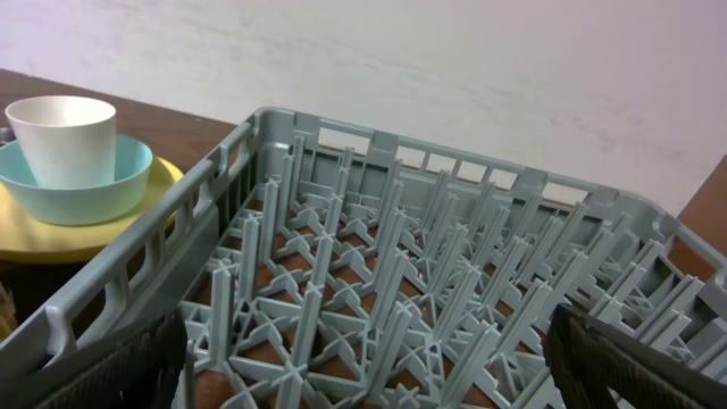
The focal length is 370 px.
<question>Is the gripper going to be short of the light blue bowl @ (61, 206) even after moving 80 millimetres in the direction it points?</question>
<answer>yep</answer>
<question>What depth would a depth sensor at the camera report for the round yellow plate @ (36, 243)?</question>
<answer>297 millimetres</answer>
<question>How far must the arm move sideways so the gripper is aligned with the small white cup?</question>
<answer>249 millimetres to the left</answer>
<question>How much does the wrist need to advance for the fingertips to be even with the small white cup?</question>
<answer>218 millimetres</answer>
<question>For alignment with the light blue bowl, is a rightward move of the end effector required?</question>
<answer>nope</answer>
